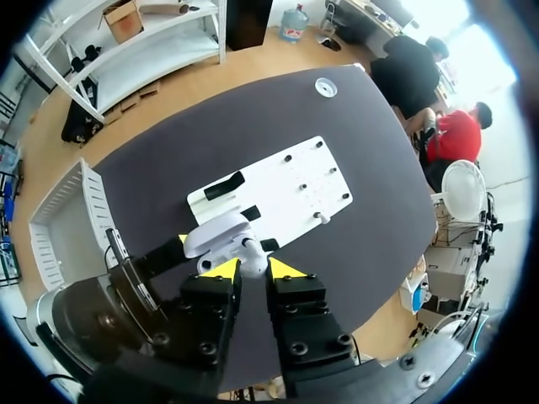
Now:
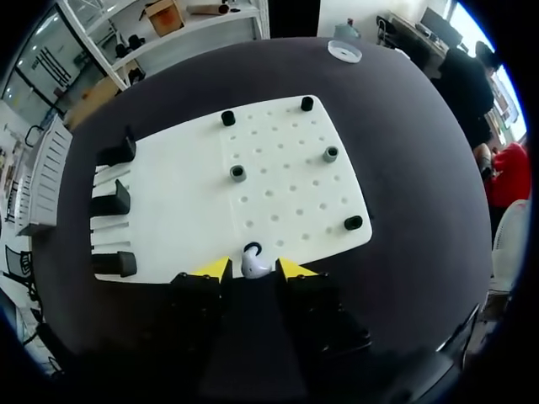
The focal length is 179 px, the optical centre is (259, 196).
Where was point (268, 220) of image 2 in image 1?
[317, 202]
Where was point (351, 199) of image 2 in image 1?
[343, 186]
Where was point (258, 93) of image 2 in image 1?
[291, 136]
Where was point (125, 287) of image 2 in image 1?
hidden
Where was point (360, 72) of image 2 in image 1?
[338, 106]
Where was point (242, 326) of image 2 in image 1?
[318, 249]
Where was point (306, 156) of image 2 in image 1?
[323, 172]
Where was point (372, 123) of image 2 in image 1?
[346, 145]
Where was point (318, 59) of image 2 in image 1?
[311, 97]
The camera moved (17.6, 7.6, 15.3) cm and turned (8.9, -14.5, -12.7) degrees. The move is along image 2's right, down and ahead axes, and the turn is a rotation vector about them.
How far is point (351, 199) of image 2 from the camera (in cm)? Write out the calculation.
Same point in image 1: (343, 186)
Lens distortion: too large to triangulate
Estimated depth ≈ 13.8 cm
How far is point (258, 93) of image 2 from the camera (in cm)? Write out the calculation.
Same point in image 1: (291, 136)
Lens distortion: too large to triangulate
Estimated depth ≈ 18.3 cm
